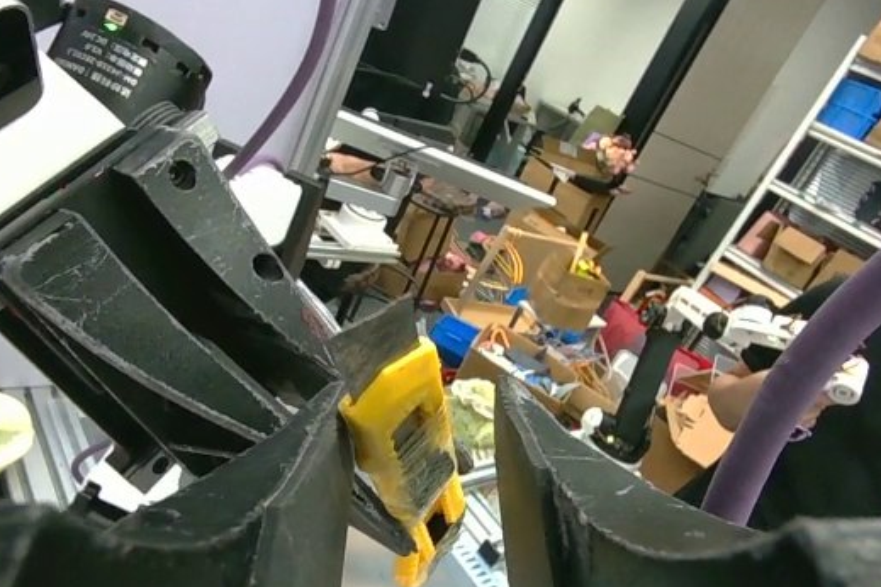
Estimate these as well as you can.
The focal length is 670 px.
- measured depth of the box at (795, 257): 3179mm
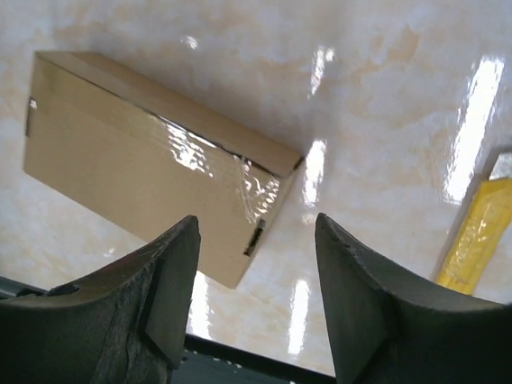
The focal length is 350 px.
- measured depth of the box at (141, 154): 223mm
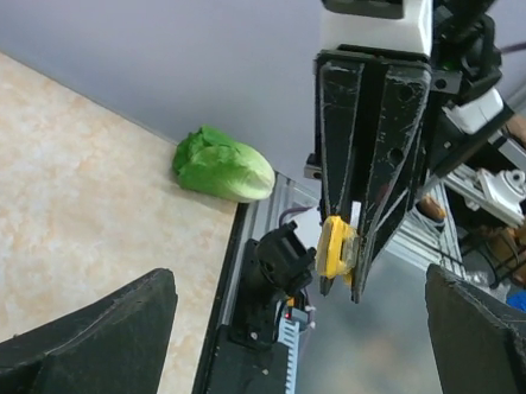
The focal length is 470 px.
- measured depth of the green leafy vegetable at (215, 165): 748mm
